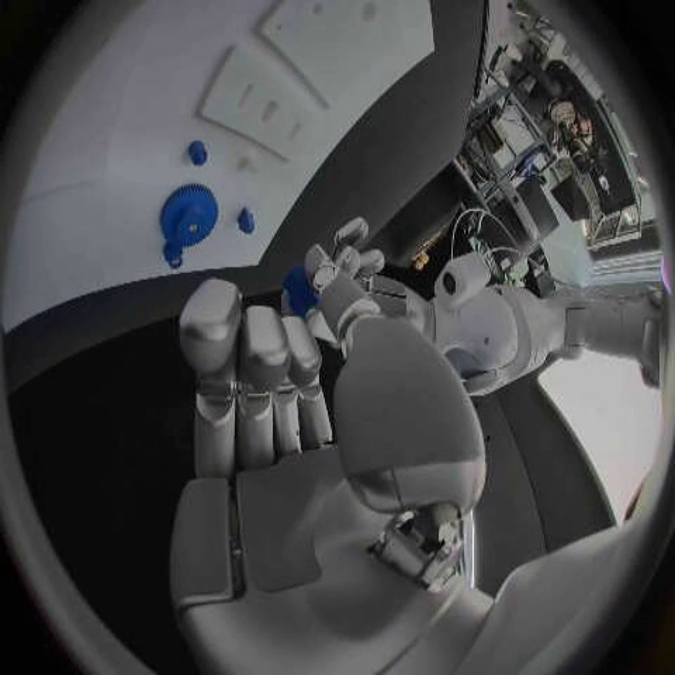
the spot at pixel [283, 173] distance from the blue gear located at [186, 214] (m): 0.120
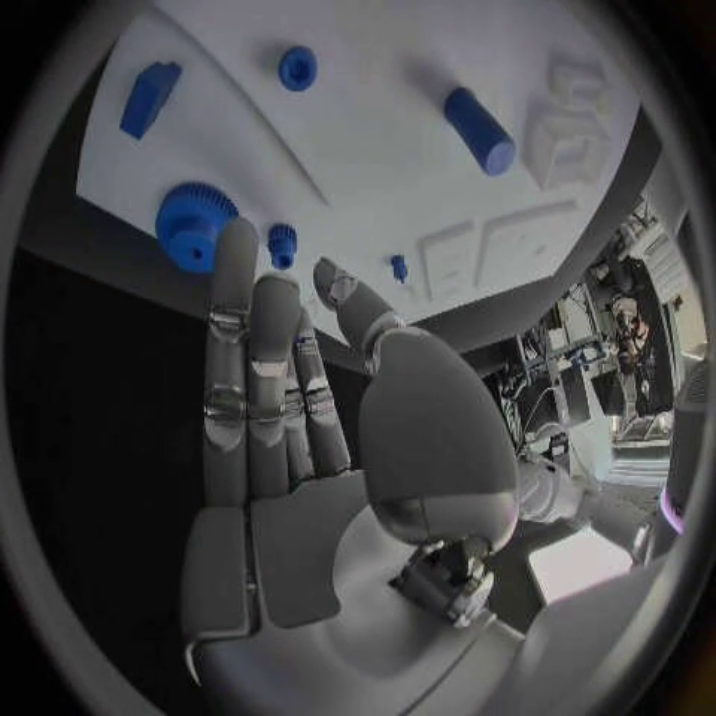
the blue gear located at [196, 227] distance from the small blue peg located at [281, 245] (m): 0.055
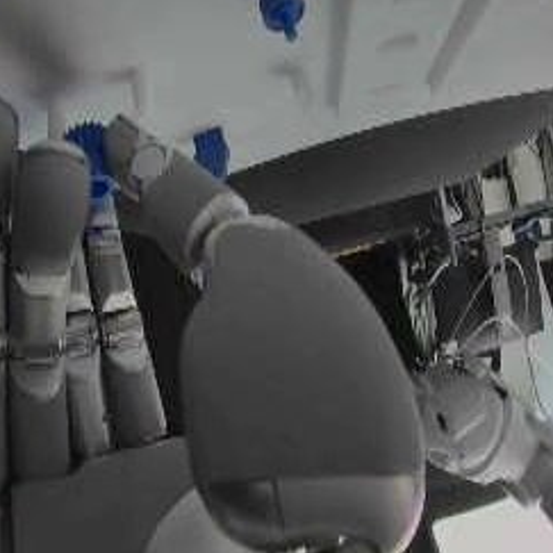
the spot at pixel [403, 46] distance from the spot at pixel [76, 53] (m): 0.141
